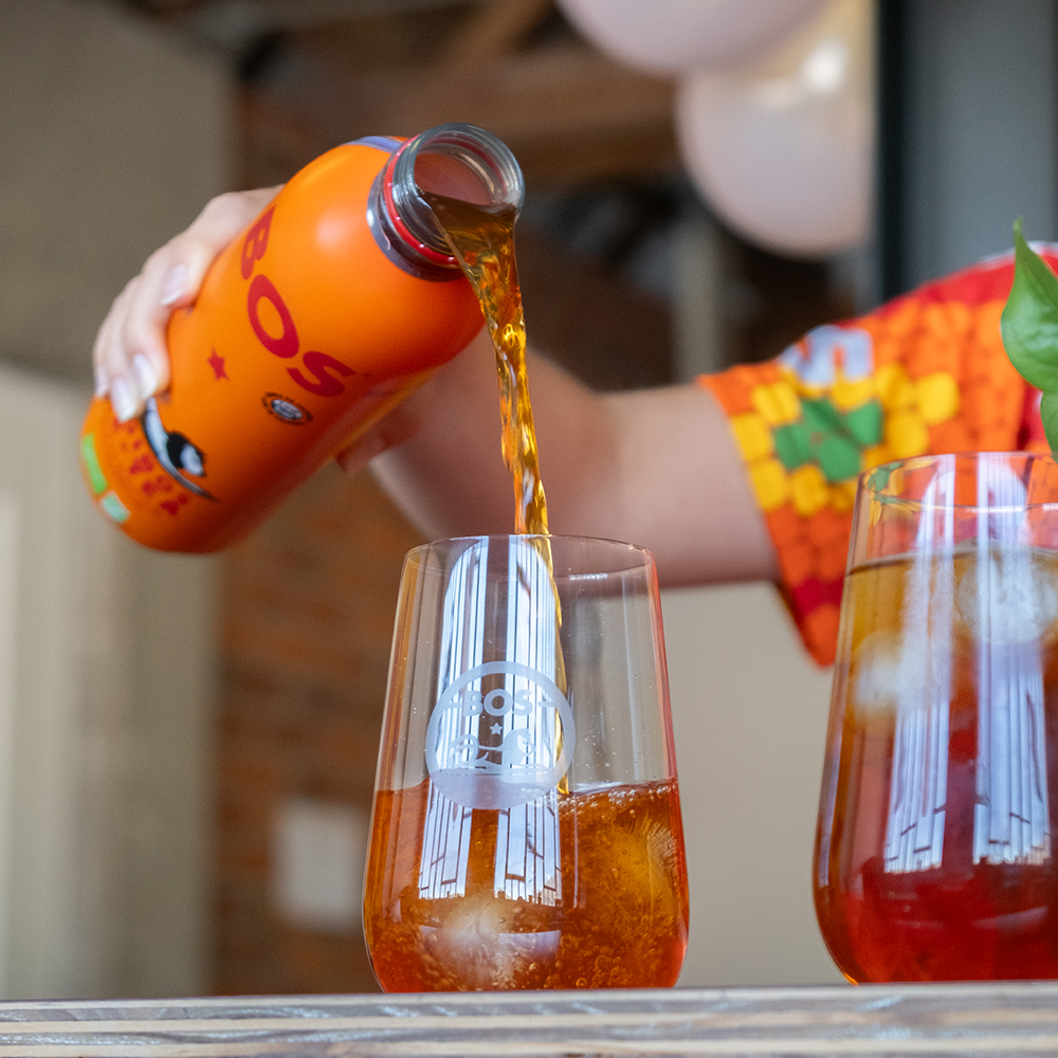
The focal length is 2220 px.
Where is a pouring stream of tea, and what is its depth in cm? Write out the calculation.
Position in the image: (508, 340)
Edge pixels: (474, 204), (567, 788)
Span in the image = √((567 − 474)² + (788 − 204)²) = 591 px
Physical span ≈ 16.7 cm
Distance = focal length × physical span / span in the image = 2220 × 16.7 / 591 = 62.7 cm
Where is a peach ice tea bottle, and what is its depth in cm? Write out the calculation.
Position in the image: (299, 340)
Edge pixels: (125, 530), (487, 133)
Span in the image = √((487 − 125)² + (530 − 133)²) = 537 px
Physical span ≈ 16.9 cm
Distance = focal length × physical span / span in the image = 2220 × 16.9 / 537 = 69.9 cm
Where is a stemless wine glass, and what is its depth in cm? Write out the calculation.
Position in the image: (526, 773)
Edge pixels: (523, 986), (532, 535)
Span in the image = √((532 − 523)² + (986 − 535)²) = 451 px
Physical span ≈ 10.5 cm
Distance = focal length × physical span / span in the image = 2220 × 10.5 / 451 = 51.7 cm
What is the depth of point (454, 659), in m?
0.521
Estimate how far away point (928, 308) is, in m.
0.952
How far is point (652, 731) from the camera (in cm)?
53.8
